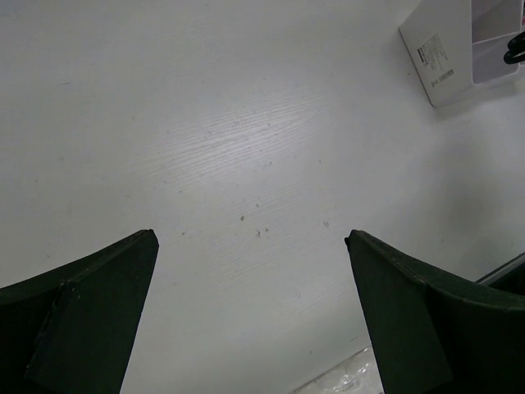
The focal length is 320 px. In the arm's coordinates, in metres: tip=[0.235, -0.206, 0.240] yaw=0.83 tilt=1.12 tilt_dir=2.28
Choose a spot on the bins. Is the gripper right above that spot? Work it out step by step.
Bins: pixel (443, 57)
Where the gripper would land: (211, 257)
Offset right in the image: about 0.305 m
Offset up in the image: about 0.270 m
Image right, in the arm's axes = (cos(yaw), sin(yaw)) = (cos(0.83), sin(0.83)) = (0.675, 0.738)
Image up, in the arm's axes = (-sin(yaw), cos(yaw)) = (-0.738, 0.675)
Move = offset right * image right + offset up * image up = 0.305 * (0.675, 0.738) + 0.270 * (-0.738, 0.675) = (0.007, 0.407) m
New position = tip + move = (0.235, -0.206) + (0.007, 0.407) = (0.242, 0.201) m
Length of the move = sqrt(0.007^2 + 0.407^2) = 0.407 m
Lined up (within 0.02 m)? 0.407 >= 0.02, so no
